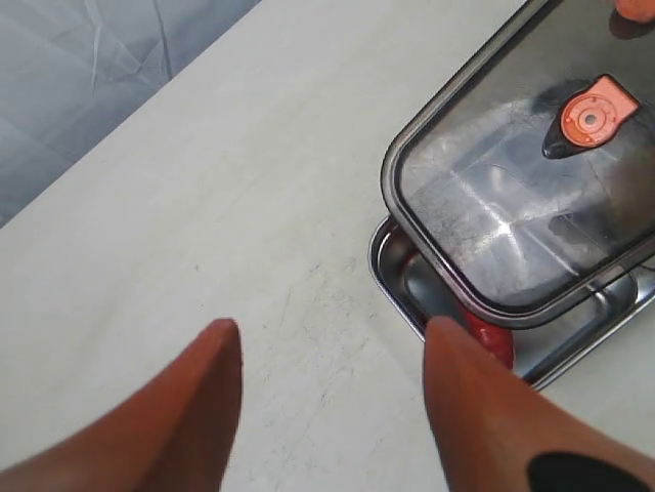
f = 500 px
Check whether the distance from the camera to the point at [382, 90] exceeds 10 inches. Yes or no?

yes

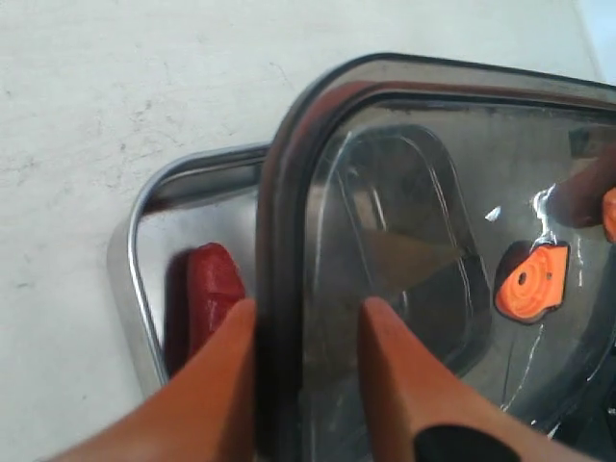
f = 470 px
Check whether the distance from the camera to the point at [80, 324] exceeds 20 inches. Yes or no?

no

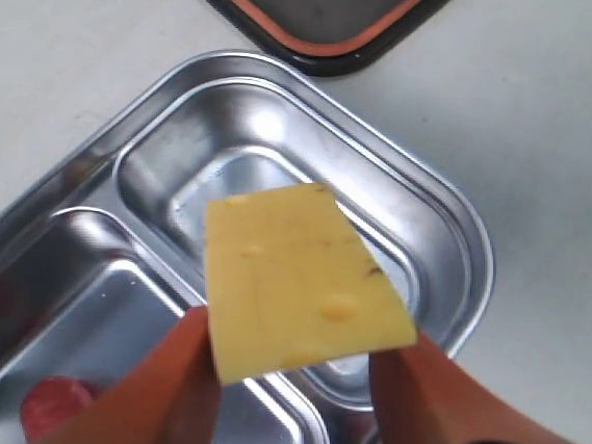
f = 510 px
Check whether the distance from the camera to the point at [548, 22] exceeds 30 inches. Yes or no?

no

